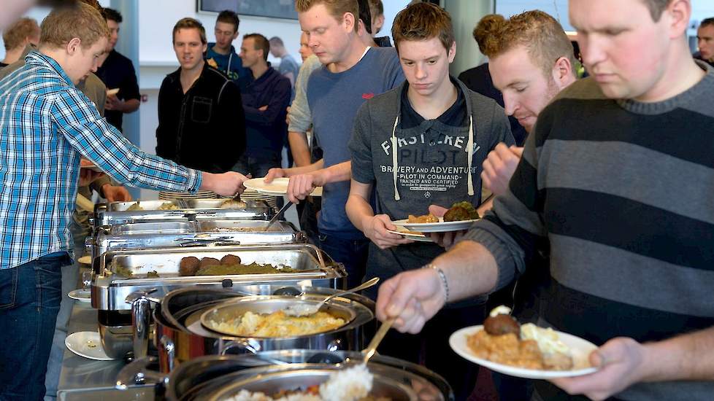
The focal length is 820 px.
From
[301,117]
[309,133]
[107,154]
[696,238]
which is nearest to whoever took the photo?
[696,238]

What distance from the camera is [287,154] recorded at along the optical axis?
727 centimetres

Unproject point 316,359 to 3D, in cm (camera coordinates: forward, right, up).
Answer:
(121, -6, -23)

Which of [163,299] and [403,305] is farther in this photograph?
[163,299]

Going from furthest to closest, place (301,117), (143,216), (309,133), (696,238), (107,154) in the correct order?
(309,133), (301,117), (143,216), (107,154), (696,238)

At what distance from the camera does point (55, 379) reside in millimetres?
2705

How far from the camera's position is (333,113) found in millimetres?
2672

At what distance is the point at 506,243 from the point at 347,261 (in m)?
1.30

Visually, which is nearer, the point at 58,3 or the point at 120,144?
the point at 58,3

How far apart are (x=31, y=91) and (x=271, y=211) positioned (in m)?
0.87

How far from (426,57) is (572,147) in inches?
35.1

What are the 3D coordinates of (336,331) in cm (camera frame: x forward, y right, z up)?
(132, -3, -21)

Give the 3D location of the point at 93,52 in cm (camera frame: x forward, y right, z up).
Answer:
(241, -78, 44)

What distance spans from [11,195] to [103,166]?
26cm

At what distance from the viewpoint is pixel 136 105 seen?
5211 mm

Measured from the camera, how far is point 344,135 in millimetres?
2668

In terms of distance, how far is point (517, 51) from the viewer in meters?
1.69

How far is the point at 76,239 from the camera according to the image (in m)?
3.01

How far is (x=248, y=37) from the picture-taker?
19.6 ft

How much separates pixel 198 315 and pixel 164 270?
58cm

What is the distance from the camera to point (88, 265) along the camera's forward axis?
8.63 ft

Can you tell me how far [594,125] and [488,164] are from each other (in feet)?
1.36

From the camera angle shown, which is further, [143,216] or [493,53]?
[143,216]
